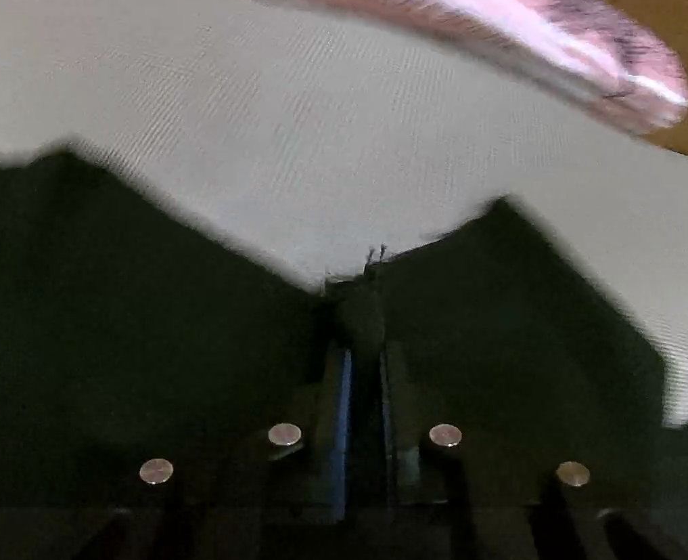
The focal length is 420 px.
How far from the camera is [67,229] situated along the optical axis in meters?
0.161

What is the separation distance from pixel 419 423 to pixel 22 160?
224 mm

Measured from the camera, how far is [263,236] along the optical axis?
0.599 ft

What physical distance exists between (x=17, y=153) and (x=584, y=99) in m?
0.481

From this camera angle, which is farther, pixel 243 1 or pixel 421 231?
pixel 243 1

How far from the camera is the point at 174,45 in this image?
0.785 ft

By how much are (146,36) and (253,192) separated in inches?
6.76

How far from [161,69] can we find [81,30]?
0.329 feet

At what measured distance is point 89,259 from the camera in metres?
0.159

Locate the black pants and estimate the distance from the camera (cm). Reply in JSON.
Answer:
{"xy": [65, 295], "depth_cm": 14.7}

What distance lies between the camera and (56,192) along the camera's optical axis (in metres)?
0.165

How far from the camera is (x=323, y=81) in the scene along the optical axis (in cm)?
25.2

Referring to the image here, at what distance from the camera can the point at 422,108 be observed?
0.862 ft

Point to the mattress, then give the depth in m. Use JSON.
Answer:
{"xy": [302, 112], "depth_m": 0.231}

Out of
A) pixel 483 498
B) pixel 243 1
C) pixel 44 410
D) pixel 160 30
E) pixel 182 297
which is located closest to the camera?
pixel 483 498

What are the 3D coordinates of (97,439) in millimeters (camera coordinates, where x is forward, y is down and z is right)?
(122, 58, -88)

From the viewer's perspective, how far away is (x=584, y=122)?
330 mm

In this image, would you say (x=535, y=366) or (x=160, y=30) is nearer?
(x=535, y=366)

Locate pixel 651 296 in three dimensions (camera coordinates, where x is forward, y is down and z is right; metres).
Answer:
(0.233, 0.016, 0.212)
